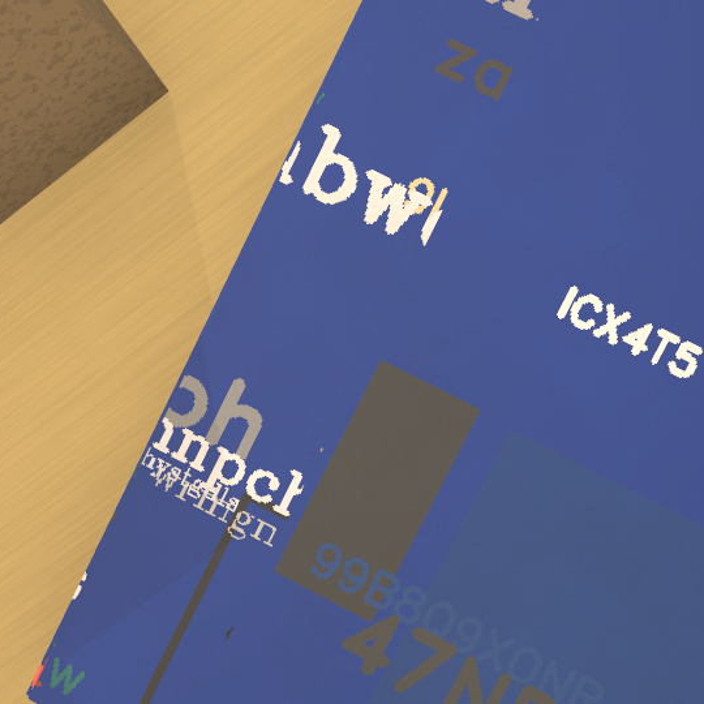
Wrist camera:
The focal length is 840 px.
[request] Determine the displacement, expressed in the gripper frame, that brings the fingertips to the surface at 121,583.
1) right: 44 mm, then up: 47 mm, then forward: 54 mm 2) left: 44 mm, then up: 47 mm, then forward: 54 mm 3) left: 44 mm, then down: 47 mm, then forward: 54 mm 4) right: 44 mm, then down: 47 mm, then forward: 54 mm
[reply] 3
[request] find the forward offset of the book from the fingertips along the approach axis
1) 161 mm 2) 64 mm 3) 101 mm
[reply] 2
